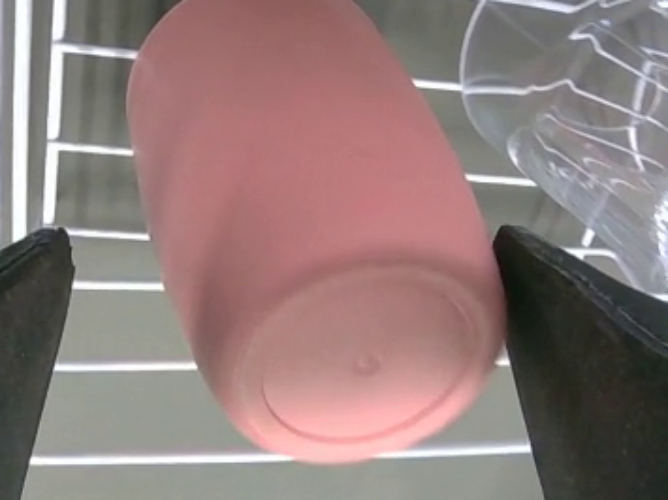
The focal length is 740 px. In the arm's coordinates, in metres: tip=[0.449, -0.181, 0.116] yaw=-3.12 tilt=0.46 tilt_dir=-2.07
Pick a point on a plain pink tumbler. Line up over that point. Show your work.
Plain pink tumbler: pixel (330, 273)
Where the gripper would land: (279, 246)
Gap right in the picture: about 0.001 m
Gap up in the picture: about 0.016 m (measured in the arm's xy plane; from this camera angle, the point appears below the landing spot)
Picture right, in the arm's axes = (cos(yaw), sin(yaw)) = (cos(-3.12), sin(-3.12)) = (-1.000, -0.022)
Picture up, in the arm's axes = (-sin(yaw), cos(yaw)) = (0.022, -1.000)
Move = gap right * picture right + gap up * picture up = 0.001 * (-1.000, -0.022) + 0.016 * (0.022, -1.000) = (-0.001, -0.016) m
Target = tip + move = (0.449, -0.181) + (-0.001, -0.016) = (0.448, -0.197) m
Length of the move = sqrt((-0.001)^2 + (-0.016)^2) = 0.016 m
Lined up to begin with (within 0.02 m)? 0.016 < 0.02, so yes
